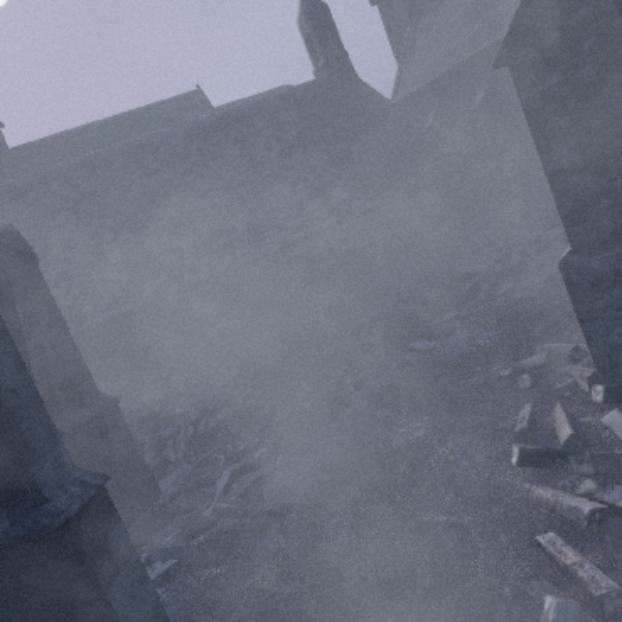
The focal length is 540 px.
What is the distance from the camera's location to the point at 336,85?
80.7 feet

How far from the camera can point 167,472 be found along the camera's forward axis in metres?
11.1

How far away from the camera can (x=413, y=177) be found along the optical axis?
2009 cm

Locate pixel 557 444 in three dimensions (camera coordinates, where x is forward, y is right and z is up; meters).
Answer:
(6.73, 3.12, -1.65)

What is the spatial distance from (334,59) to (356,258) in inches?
432

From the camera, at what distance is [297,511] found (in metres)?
7.71

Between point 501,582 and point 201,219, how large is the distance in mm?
17012

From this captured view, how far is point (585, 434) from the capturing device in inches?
256

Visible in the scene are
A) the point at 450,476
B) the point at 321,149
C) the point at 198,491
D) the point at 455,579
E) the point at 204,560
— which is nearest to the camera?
the point at 455,579

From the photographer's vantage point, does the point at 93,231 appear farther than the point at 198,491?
Yes

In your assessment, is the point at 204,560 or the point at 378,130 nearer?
the point at 204,560

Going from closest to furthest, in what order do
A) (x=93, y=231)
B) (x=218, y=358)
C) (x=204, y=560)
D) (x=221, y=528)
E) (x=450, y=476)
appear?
(x=450, y=476) < (x=204, y=560) < (x=221, y=528) < (x=218, y=358) < (x=93, y=231)

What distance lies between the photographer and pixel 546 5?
5.39 m

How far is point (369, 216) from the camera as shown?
19.9 m

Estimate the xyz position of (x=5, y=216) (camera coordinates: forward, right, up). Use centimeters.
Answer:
(2127, -1146, 370)

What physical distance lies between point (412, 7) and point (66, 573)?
33.3 metres

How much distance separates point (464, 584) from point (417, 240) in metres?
16.3

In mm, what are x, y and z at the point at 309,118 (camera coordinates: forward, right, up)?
(23299, -14, 8584)

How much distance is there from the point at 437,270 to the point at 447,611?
12392 millimetres

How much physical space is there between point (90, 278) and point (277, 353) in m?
8.21

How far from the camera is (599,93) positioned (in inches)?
216

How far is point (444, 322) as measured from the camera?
1262cm

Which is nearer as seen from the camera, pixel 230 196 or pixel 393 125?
pixel 230 196
